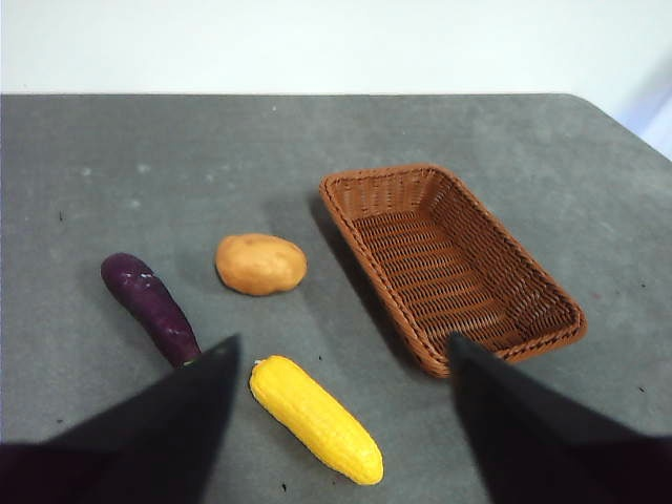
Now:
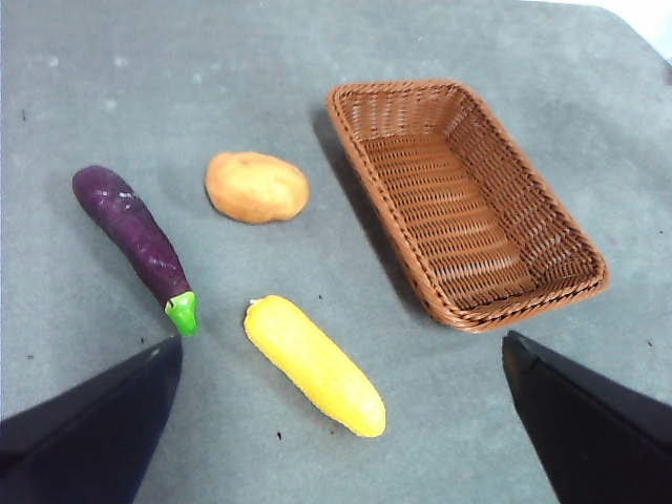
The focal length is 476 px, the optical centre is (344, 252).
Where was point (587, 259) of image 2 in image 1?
[565, 310]
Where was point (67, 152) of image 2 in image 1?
[97, 245]
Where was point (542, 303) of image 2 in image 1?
[523, 350]
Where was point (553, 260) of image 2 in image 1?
[536, 314]
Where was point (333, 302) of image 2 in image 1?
[332, 363]
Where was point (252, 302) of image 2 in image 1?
[257, 363]
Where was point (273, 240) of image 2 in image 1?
[276, 310]
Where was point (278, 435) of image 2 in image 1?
[283, 486]
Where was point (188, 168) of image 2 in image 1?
[201, 252]
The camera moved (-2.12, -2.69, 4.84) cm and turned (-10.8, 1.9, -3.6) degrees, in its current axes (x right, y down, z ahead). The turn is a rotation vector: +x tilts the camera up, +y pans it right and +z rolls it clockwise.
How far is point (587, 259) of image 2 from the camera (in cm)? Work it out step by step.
Same point in image 1: (565, 310)
Lens distortion: small
With the camera's turn undone = (565, 310) rotated by (10.8, -1.9, 3.6) degrees = (543, 233)
Parallax in x = 543 - 587 = -44 px
Pixels from centre = 543 - 344 = 199 px
Depth = (focal length * move right - pixels from centre * move ahead) / parallax = (476 * (-2.12) - 199 * 4.84) / (-44) = (-1009.12 - 963.16) / (-44) = -1972.28 / (-44) = 44.8 cm
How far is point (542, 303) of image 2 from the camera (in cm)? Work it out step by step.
Same point in image 1: (523, 350)
Lens distortion: small
With the camera's turn undone = (523, 350) rotated by (10.8, -1.9, 3.6) degrees = (498, 269)
Parallax in x = 498 - 542 = -44 px
Pixels from centre = 498 - 344 = 154 px
Depth = (focal length * move right - pixels from centre * move ahead) / parallax = (476 * (-2.12) - 154 * 4.84) / (-44) = (-1009.12 - 745.36) / (-44) = -1754.48 / (-44) = 39.9 cm
